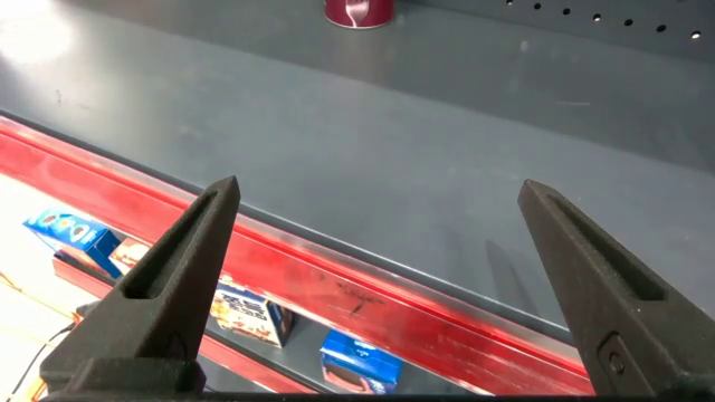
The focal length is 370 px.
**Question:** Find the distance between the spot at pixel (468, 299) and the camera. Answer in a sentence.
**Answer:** From the viewpoint of this photo, the spot at pixel (468, 299) is 0.162 m away.

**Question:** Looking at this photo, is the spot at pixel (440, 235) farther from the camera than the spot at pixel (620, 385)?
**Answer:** yep

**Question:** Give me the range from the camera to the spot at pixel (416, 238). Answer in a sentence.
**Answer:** The spot at pixel (416, 238) lies at roughly 0.185 m from the camera.

